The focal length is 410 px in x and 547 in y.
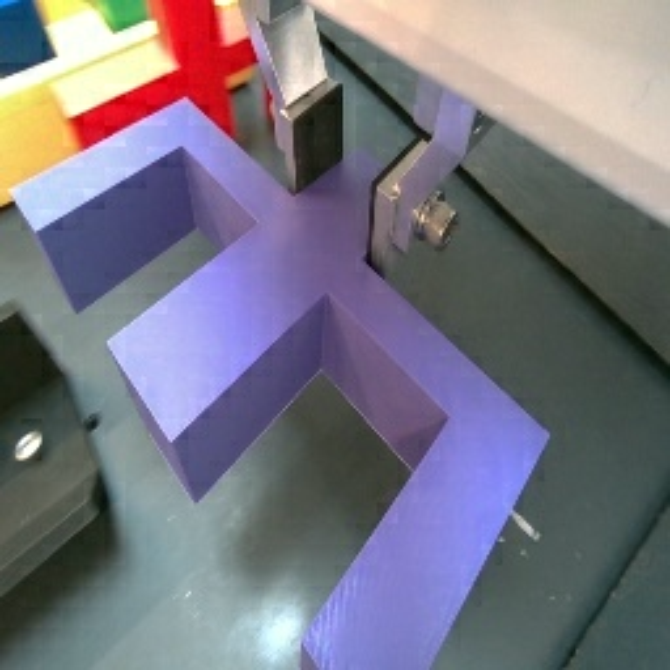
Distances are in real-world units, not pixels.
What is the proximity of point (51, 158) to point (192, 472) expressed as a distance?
0.26 meters

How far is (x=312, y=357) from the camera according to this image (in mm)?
131

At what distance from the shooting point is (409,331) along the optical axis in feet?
0.38

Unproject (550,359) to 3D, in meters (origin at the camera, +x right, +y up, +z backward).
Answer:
(0.132, -0.011, -0.240)

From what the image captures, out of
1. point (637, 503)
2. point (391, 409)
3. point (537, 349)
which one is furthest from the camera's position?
point (537, 349)

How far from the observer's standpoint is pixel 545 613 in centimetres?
18.3

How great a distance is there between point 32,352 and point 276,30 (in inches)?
6.64

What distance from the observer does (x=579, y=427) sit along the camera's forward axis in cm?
22.2

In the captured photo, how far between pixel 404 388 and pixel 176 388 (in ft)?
0.20

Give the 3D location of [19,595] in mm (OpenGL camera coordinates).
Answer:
(-136, -86, -178)

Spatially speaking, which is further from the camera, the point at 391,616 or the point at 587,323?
the point at 587,323

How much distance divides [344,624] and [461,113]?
8.8cm

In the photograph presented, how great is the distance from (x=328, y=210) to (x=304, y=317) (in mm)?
34

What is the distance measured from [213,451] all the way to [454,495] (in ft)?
0.20

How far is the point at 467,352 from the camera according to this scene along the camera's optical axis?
24.0 cm

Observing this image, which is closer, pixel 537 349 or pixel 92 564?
pixel 92 564

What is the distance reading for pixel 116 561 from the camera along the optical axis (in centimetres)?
18.5

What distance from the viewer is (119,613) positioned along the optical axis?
0.579 feet

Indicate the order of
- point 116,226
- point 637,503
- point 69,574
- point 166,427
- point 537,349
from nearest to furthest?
point 166,427 < point 116,226 < point 69,574 < point 637,503 < point 537,349

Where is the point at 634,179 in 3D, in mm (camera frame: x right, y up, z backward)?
(46, 18, -61)

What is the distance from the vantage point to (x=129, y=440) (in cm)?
21.0

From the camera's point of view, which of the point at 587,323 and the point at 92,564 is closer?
the point at 92,564

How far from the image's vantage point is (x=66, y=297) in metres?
0.14
